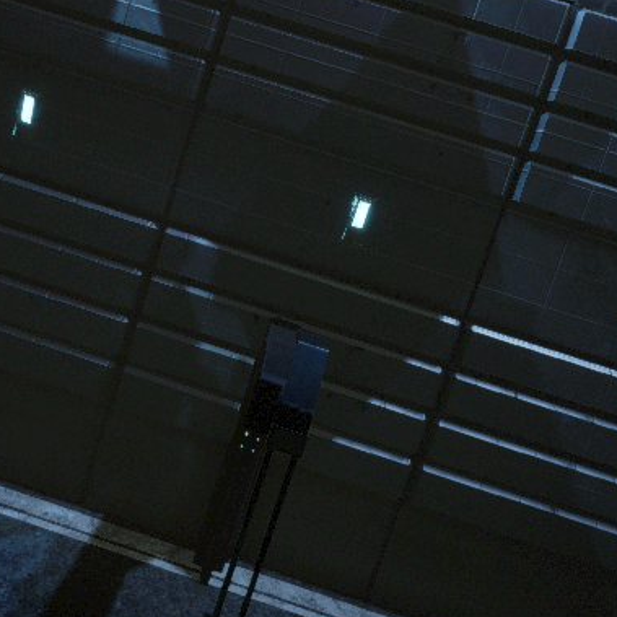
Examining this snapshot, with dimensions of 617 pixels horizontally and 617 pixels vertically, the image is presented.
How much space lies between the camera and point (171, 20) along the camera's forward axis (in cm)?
878

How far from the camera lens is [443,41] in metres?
9.03

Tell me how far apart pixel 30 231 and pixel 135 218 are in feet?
7.10

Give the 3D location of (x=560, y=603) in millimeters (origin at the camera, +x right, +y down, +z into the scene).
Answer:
(4817, 5597, 11358)

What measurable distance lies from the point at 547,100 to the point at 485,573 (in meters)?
9.09

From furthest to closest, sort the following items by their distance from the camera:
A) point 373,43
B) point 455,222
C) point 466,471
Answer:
point 466,471, point 455,222, point 373,43

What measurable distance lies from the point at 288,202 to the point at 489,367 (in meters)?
4.82

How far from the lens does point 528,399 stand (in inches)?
408

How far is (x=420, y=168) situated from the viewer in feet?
31.0

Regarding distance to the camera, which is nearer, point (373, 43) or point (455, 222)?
point (373, 43)

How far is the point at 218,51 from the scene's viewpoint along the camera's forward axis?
29.3 ft

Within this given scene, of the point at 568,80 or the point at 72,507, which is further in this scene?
the point at 72,507

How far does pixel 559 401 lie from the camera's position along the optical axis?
34.7 feet

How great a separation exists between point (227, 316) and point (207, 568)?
4.55m

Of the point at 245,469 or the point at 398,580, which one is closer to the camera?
the point at 245,469

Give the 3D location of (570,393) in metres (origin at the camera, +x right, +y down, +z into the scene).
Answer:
(4.79, 1.48, 10.33)

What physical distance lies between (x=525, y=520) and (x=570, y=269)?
189 inches

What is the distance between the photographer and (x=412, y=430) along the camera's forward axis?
10.4m

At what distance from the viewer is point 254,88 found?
9.07 metres

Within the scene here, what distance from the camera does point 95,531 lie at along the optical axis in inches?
404

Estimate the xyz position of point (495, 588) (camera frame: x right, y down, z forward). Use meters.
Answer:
(3.57, 5.35, 11.27)

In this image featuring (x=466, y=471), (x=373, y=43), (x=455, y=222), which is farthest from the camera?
(x=466, y=471)

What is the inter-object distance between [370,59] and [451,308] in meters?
4.86
